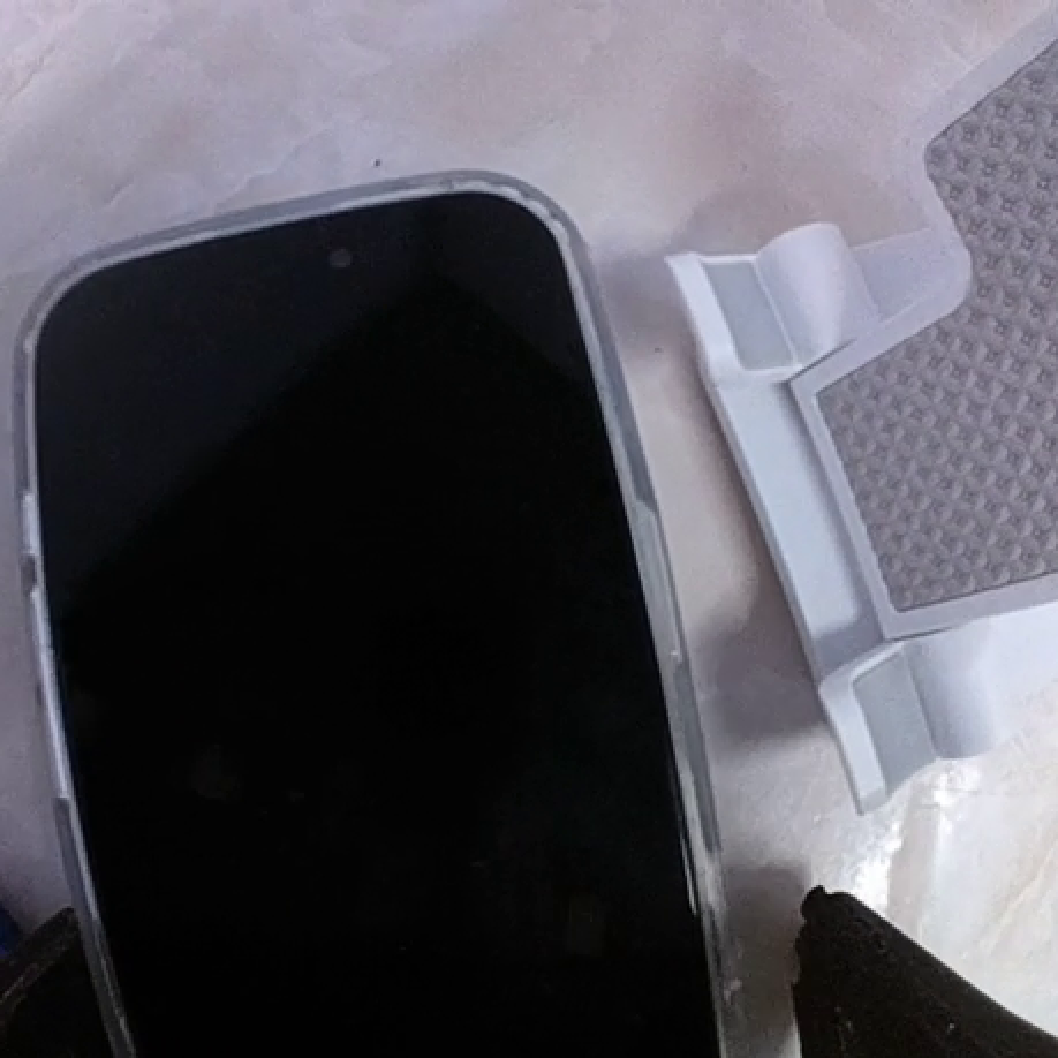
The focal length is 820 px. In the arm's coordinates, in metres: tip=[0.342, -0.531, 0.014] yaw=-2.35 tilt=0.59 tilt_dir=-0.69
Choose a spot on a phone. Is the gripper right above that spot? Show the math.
Phone: at (379, 840)
Going straight down, the gripper lands at: (454, 957)
Gap right in the picture ≈ -0.008 m
Gap up in the picture ≈ 0.018 m
Picture right, in the arm's axes = (cos(yaw), sin(yaw)) = (cos(-2.35), sin(-2.35)) = (-0.703, -0.711)
Picture up, in the arm's axes = (-sin(yaw), cos(yaw)) = (0.711, -0.703)
Move = gap right * picture right + gap up * picture up = -0.008 * (-0.703, -0.711) + 0.018 * (0.711, -0.703) = (0.018, -0.007) m
Goal = tip + move = (0.342, -0.531) + (0.018, -0.007) = (0.360, -0.538) m
Distance to move = sqrt(0.018^2 + (-0.007)^2) = 0.019 m
Lined up (within 0.02 m)? 0.019 < 0.02, so yes
